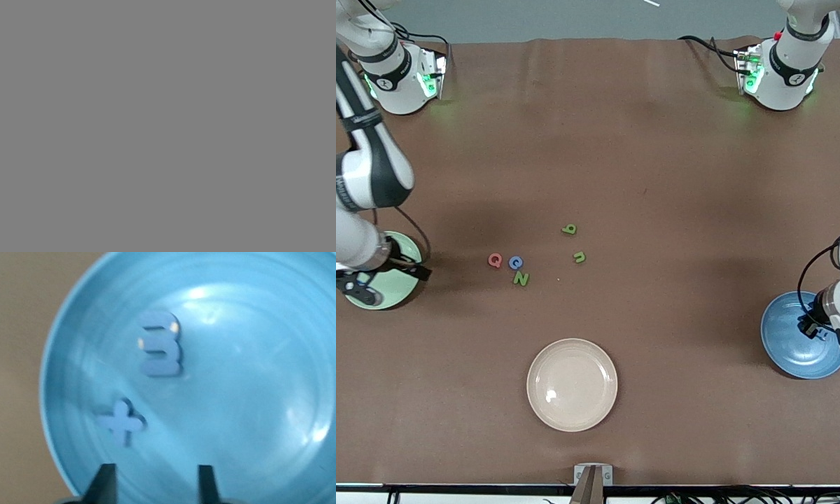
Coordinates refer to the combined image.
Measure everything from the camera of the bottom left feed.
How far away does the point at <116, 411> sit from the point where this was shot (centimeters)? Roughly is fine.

21 centimeters

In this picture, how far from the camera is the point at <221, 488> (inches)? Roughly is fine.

8 inches

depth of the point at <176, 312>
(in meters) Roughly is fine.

0.19 meters

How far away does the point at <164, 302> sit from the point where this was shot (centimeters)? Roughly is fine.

19 centimeters

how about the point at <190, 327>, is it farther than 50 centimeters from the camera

no

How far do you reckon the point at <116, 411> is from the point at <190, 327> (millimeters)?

68 millimeters

